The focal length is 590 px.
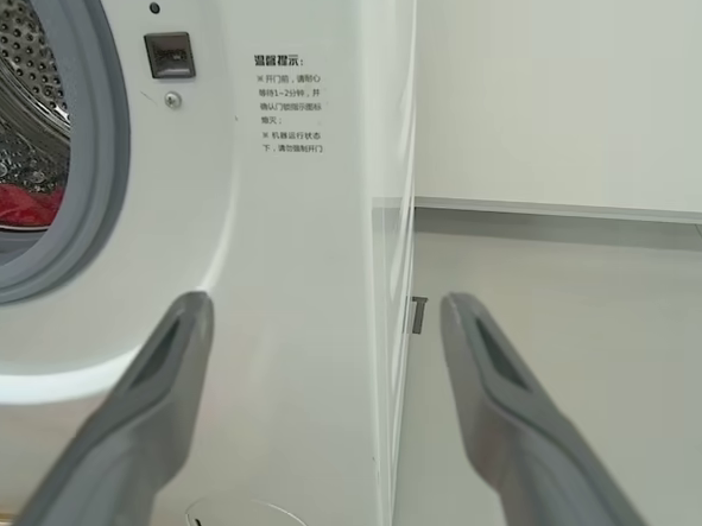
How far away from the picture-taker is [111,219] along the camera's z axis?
0.319 metres

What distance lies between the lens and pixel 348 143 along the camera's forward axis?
0.258 m

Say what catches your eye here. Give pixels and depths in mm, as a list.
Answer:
- white panel (672,8): 707 mm

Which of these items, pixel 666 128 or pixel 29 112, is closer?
pixel 29 112

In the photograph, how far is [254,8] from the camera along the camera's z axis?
0.749 ft

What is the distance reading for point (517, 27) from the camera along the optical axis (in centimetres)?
74.8

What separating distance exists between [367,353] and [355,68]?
160 mm

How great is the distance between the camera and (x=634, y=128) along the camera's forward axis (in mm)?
806

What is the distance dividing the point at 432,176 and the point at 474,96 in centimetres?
13.8

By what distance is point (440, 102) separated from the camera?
2.714 ft

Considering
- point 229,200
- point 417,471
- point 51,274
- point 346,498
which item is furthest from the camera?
point 417,471

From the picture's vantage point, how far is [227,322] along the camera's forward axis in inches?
12.93

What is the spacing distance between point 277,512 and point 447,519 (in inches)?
7.87

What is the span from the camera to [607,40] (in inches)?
29.19

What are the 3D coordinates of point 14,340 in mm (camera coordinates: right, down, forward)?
(-234, 54, 389)

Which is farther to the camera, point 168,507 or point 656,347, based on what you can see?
point 656,347

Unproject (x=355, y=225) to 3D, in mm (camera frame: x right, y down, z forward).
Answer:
(2, -18, 282)

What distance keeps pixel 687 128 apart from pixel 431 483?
0.571 metres
